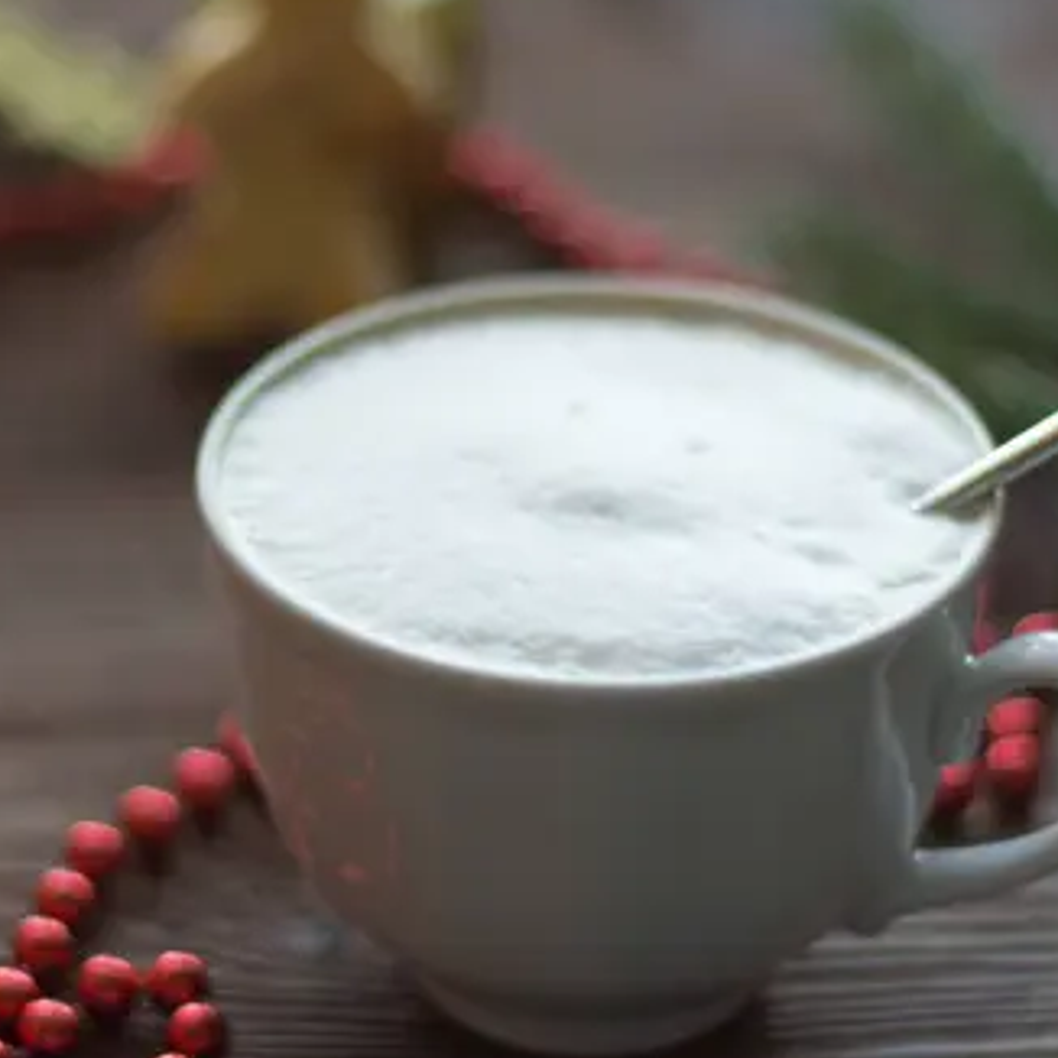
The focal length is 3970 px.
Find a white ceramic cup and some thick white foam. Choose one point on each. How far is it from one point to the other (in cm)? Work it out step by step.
White ceramic cup: pixel (634, 774), depth ≈ 44.8 cm
Thick white foam: pixel (598, 488), depth ≈ 47.5 cm
Difference across the image ≈ 3.2 cm
Depth difference = 47.5 - 44.8 = 2.7 cm
Straight-line distance = √(difference across the image² + depth difference²) = √(3.2² + 2.7²) = 4.2 cm
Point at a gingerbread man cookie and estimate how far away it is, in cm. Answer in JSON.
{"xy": [293, 137], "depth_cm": 63.9}
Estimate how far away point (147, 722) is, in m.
0.55
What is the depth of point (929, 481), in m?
0.48
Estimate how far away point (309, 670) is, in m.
0.46
